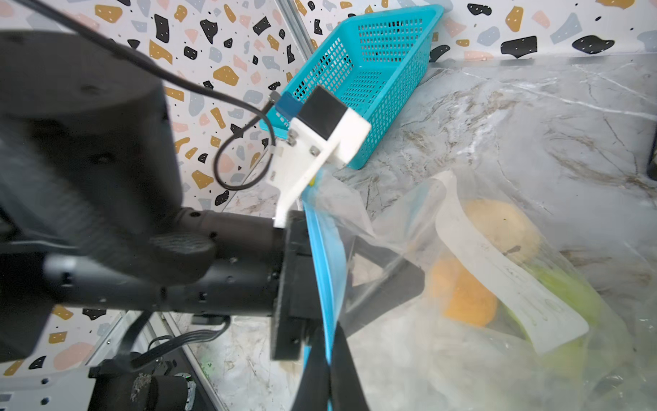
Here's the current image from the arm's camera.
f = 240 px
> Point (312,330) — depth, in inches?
approximately 5 in
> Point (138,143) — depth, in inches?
approximately 3 in
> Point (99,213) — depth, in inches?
approximately 3 in
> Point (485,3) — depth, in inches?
approximately 17 in
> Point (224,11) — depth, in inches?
approximately 22 in
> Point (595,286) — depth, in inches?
approximately 10 in
